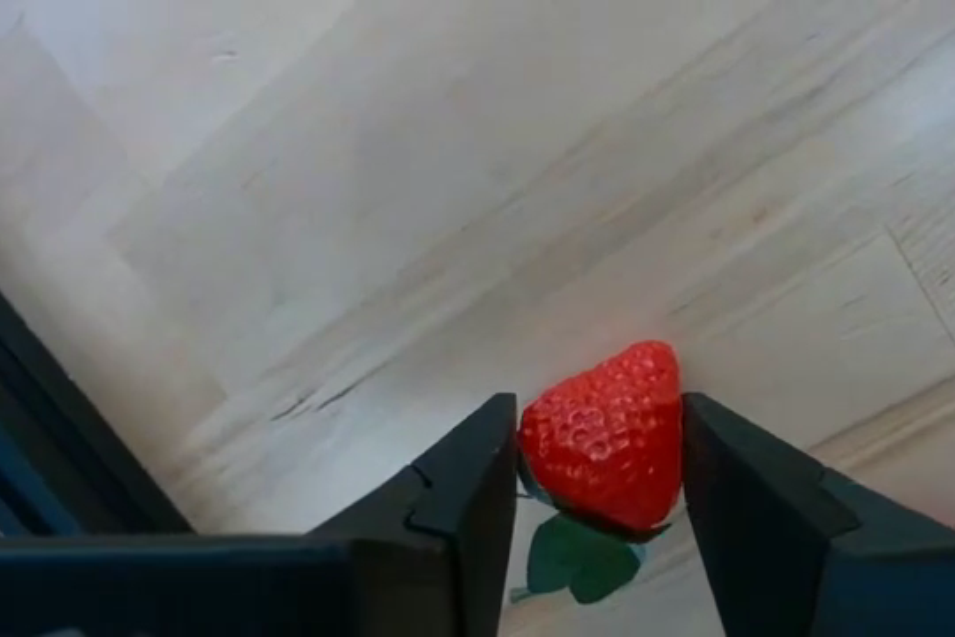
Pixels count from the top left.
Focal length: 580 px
Input: How far apart are the jaw tips and the red strawberry @ <602, 439>?
Output: Approximately 0.5 in.
